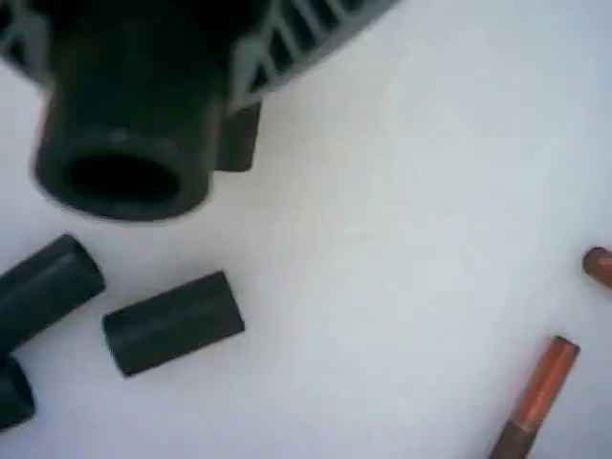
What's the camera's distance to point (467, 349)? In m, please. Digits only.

0.214

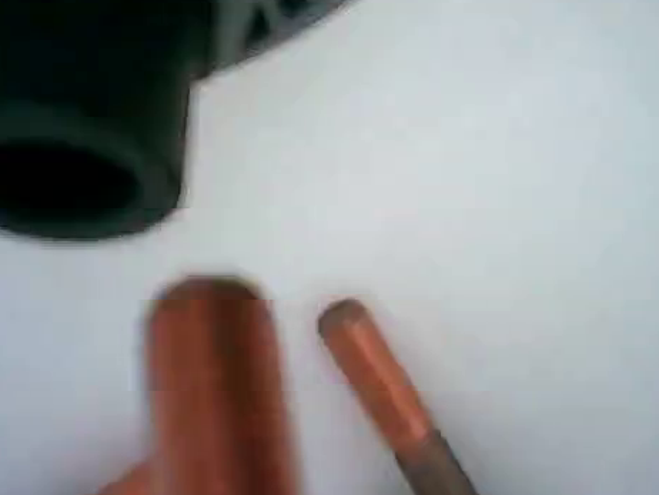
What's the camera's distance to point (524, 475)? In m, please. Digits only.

0.207

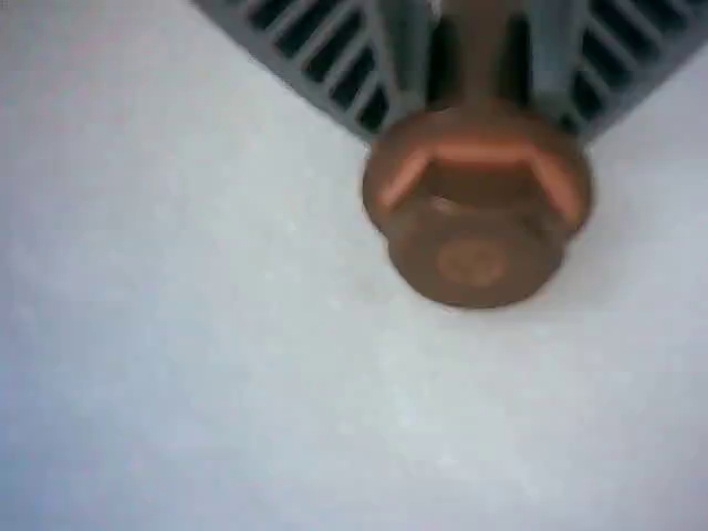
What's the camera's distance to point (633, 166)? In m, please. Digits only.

0.135

